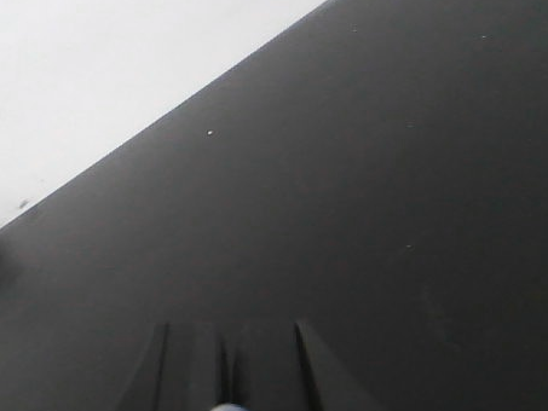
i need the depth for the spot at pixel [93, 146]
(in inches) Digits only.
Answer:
25.0
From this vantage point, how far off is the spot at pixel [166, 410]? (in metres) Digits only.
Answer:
0.089
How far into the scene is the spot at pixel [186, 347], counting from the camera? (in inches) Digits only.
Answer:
4.1
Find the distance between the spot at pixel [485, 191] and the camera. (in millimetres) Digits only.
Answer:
280
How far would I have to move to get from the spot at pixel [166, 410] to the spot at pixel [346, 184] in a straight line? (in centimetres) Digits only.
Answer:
26.6
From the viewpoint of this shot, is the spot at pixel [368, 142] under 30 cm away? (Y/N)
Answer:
N
